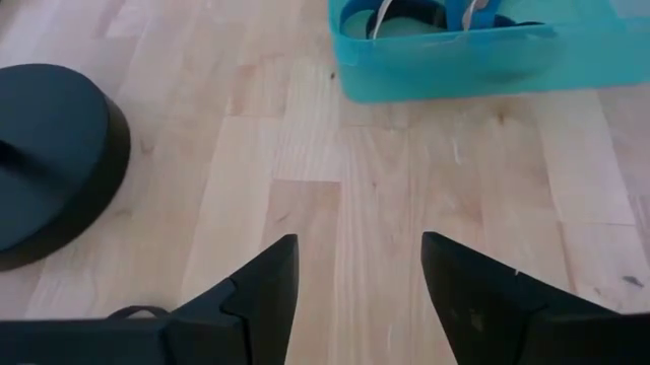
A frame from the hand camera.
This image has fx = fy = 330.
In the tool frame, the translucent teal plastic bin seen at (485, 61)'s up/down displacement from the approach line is 5.9 cm up.
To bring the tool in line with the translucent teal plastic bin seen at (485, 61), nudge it right.
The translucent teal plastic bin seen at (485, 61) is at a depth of 21.9 cm.
